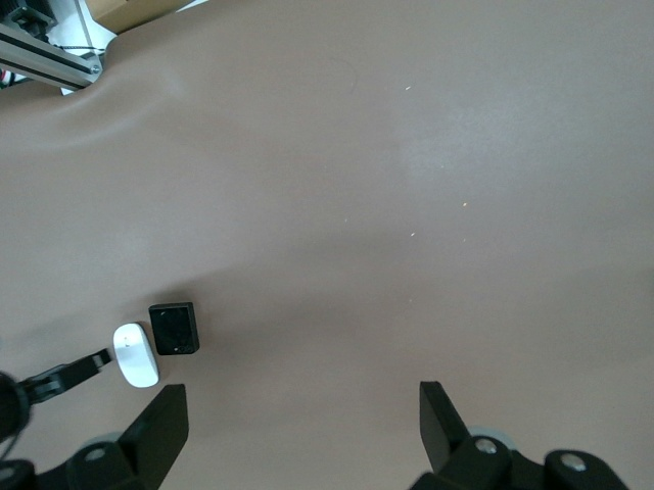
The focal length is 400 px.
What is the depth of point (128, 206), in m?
0.64
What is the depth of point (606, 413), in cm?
55.7
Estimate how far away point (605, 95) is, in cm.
50.2
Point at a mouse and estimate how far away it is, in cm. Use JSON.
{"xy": [136, 353], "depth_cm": 64.6}
